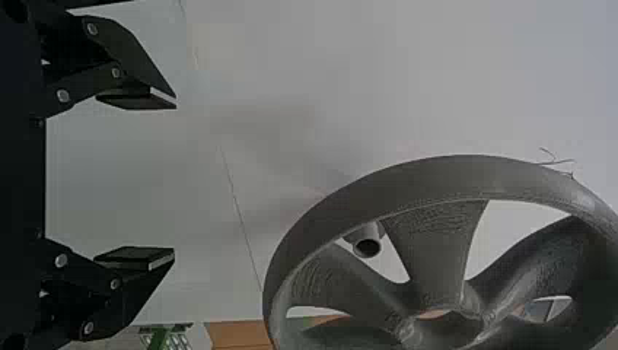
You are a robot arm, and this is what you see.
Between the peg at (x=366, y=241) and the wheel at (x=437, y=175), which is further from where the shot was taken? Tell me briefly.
the peg
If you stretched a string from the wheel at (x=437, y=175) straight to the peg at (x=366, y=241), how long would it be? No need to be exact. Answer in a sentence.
The distance is about 25 centimetres.
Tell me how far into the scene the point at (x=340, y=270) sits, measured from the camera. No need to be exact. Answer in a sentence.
It's 26 centimetres away.
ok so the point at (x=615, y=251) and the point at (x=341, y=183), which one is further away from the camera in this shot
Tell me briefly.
the point at (x=341, y=183)
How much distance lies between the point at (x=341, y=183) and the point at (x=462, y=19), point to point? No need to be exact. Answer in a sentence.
It's about 27 centimetres.
